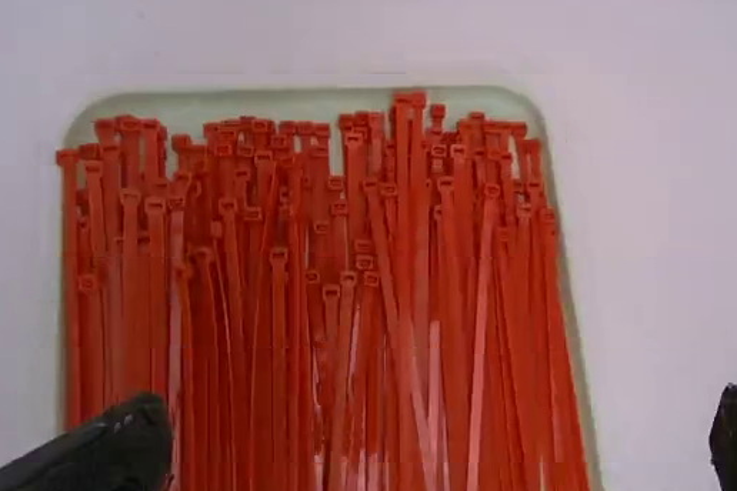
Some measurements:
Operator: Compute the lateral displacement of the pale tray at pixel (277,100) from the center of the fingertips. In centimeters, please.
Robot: left: 9.2 cm
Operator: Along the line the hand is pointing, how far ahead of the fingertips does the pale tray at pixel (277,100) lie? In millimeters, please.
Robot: 239 mm
